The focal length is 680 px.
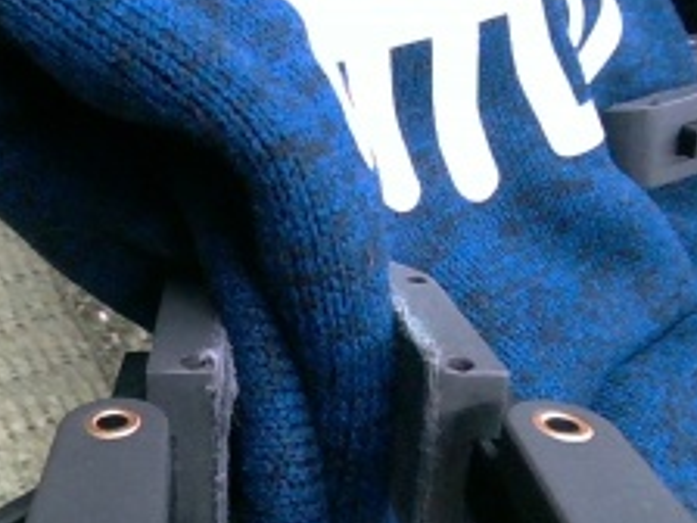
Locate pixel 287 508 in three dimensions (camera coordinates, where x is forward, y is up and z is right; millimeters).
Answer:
(79, -29, -7)

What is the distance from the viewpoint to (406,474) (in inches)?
3.20

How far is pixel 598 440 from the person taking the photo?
71 millimetres

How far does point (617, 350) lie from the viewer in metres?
0.144

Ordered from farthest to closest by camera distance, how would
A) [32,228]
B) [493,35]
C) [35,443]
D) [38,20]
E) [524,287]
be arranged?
[35,443], [493,35], [524,287], [32,228], [38,20]

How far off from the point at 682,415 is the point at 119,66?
12.5cm

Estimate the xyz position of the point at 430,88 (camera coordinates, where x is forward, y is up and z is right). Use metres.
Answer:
(0.132, 0.033, 0.015)

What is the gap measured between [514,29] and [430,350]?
0.340 ft

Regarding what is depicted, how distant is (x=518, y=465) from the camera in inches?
2.63

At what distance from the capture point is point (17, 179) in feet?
0.278

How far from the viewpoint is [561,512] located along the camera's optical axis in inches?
2.33

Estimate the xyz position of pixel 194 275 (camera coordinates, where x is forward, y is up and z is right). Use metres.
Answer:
(0.095, -0.002, -0.022)

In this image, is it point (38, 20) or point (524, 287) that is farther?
point (524, 287)

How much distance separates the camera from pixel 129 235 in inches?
3.67

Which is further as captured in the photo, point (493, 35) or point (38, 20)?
point (493, 35)

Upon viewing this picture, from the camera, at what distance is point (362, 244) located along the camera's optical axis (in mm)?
82

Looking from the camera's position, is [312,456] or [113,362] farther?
[113,362]

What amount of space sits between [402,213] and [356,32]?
0.032 m

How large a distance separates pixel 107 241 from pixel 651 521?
73mm

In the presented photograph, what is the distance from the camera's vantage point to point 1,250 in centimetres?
31.8

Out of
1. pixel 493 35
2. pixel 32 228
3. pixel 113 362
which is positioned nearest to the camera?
pixel 32 228

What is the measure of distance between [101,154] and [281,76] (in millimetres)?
31

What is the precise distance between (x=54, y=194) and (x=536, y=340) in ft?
0.284
